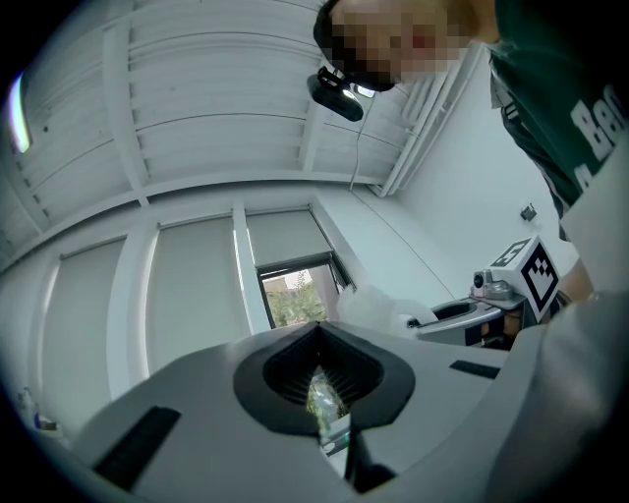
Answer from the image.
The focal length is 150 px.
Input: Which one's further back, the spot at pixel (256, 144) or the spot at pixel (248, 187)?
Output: The spot at pixel (248, 187)
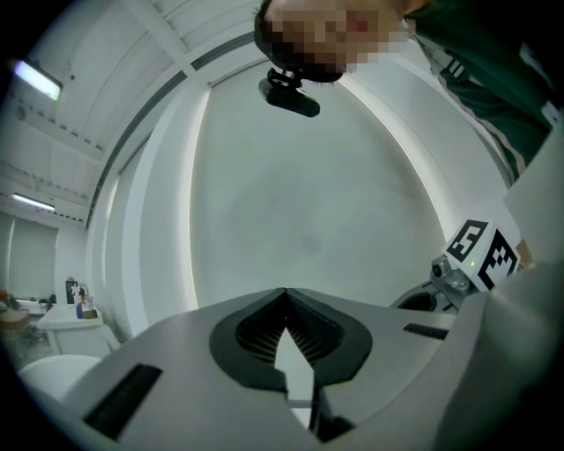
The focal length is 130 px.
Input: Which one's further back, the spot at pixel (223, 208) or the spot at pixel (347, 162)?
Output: The spot at pixel (223, 208)
